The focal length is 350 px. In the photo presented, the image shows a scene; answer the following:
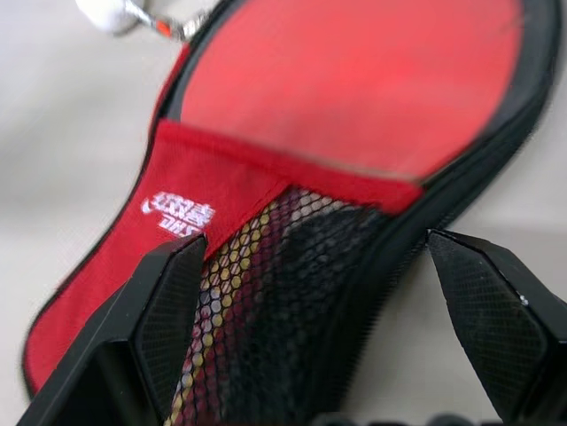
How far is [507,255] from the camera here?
0.08 m

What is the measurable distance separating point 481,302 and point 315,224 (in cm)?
5.3

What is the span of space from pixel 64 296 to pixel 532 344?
0.17m

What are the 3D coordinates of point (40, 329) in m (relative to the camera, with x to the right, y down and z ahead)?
(-0.106, 0.052, 0.151)

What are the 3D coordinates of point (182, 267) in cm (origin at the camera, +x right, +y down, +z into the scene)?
(-2.3, 1.3, 8.2)

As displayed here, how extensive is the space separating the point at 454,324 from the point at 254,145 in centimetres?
9.3

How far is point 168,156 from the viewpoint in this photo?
0.15 meters

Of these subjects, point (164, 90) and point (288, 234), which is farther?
point (164, 90)

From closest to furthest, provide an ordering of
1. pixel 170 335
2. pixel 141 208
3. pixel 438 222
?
pixel 170 335 < pixel 438 222 < pixel 141 208

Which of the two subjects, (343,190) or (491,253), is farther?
(343,190)

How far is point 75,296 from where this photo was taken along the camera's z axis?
149 mm

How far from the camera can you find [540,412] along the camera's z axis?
0.06 m

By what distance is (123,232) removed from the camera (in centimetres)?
14.8

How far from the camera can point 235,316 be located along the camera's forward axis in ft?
0.36

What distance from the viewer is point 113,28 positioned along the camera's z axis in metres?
0.27

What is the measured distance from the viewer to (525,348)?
0.206ft

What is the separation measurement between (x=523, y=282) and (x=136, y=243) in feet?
0.43

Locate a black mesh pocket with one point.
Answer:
[292,293]
